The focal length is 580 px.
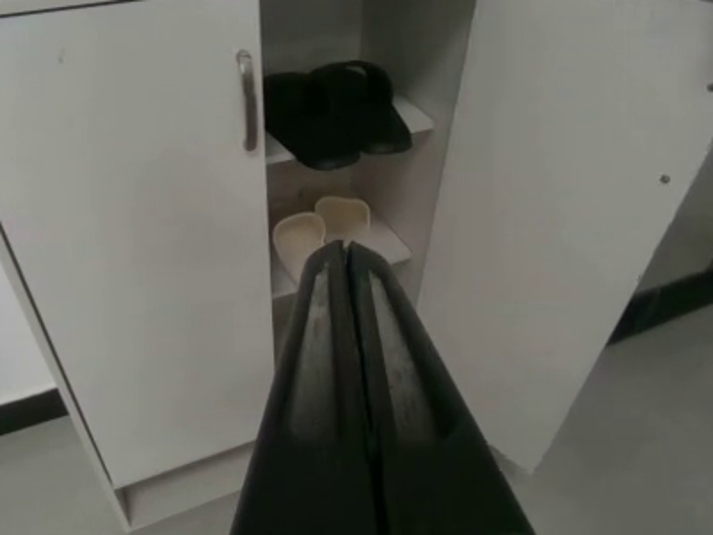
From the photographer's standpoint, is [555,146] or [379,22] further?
[379,22]

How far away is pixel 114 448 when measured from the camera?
30.81 inches

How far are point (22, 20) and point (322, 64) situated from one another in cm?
55.3

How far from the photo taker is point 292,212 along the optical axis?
1014mm

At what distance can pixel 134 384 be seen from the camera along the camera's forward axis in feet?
2.383

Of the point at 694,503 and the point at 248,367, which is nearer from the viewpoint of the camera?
the point at 248,367

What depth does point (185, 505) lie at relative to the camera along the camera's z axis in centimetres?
97.5

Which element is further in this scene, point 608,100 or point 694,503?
point 694,503

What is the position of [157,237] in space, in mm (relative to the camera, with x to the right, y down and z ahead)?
(-216, -32, 607)

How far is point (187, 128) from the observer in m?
0.550

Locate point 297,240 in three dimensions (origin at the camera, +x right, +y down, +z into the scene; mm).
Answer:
(-97, -42, 919)

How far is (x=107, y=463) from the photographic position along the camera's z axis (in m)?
0.791

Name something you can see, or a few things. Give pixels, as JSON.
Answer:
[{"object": "white slippers", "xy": [329, 228]}]

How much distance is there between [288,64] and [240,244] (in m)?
0.364

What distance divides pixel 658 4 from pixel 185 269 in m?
0.531

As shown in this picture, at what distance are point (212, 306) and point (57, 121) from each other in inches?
11.74

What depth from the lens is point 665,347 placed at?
53.82 inches

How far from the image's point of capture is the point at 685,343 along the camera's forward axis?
1382mm
